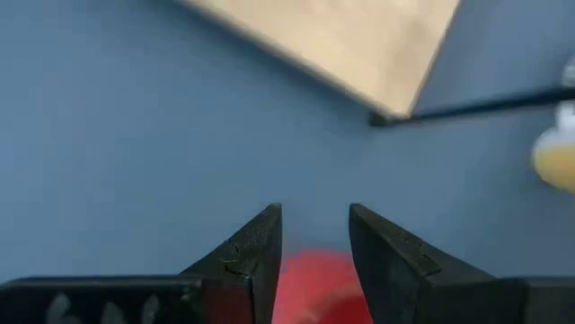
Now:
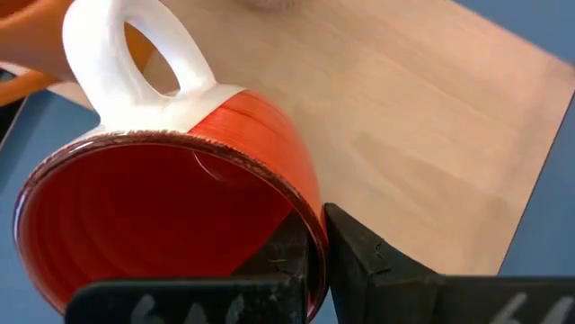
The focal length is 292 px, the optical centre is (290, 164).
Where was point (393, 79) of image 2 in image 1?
out of view
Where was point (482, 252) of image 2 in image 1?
[399, 70]
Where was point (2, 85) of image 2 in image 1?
out of view
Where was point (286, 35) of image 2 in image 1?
out of view
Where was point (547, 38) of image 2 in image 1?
out of view
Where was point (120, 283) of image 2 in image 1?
on the gripper
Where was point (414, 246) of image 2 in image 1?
[327, 55]
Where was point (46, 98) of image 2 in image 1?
out of view
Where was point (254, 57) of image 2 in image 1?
out of view
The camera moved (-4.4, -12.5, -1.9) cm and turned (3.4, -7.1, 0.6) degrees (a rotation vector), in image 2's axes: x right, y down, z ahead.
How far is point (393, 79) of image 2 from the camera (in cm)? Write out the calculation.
Match in image 1: out of view, so can't triangulate
Depth by eye: about 22.0 cm
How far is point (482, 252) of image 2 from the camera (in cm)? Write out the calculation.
Match in image 1: (399, 70)
Lens distortion: small
Corrected for the turn = (399, 70) rotated by (-3.4, 7.1, -0.6) degrees = (439, 83)
Disparity in y = 83 - 252 = -169 px
Pixels from centre = 83 - 164 = -81 px
Depth = (focal length * move down - pixels from centre * move ahead) / disparity = (292 * (-12.5) - (-81) * (-1.9)) / (-169) = (-3650 - 153.9) / (-169) = -3803.9 / (-169) = 22.5 cm
